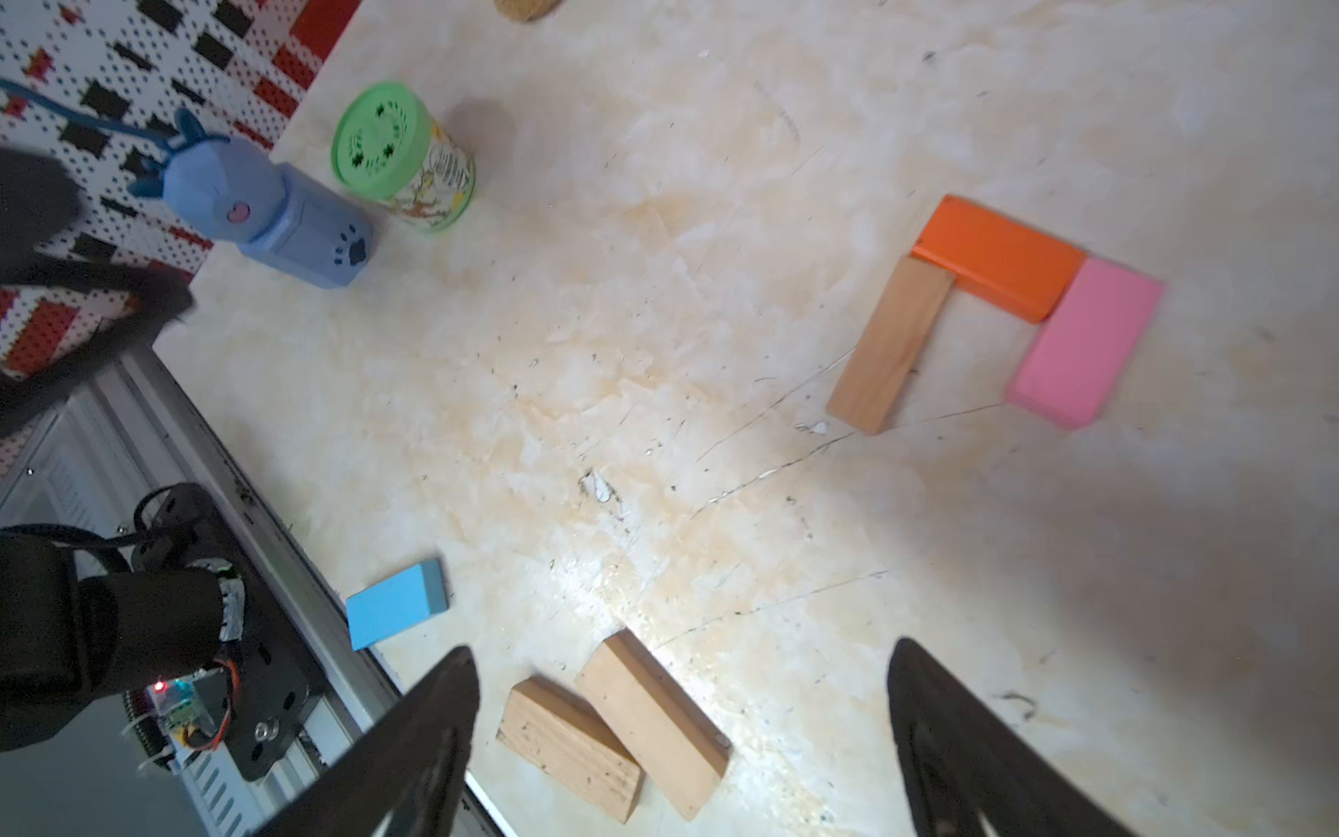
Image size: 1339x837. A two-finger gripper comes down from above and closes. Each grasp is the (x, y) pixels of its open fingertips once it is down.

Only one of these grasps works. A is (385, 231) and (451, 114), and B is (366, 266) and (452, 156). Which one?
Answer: A

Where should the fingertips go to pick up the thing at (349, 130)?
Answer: [[375, 227], [453, 111]]

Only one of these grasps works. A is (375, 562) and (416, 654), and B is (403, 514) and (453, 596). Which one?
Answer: A

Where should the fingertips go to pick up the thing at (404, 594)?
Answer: [[392, 559], [409, 651]]

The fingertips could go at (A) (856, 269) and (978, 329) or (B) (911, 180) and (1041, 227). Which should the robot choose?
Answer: A

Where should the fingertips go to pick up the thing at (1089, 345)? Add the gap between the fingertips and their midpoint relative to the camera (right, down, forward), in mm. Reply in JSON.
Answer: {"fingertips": [[878, 258], [990, 334]], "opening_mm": 59, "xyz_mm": [120, -50, 218]}

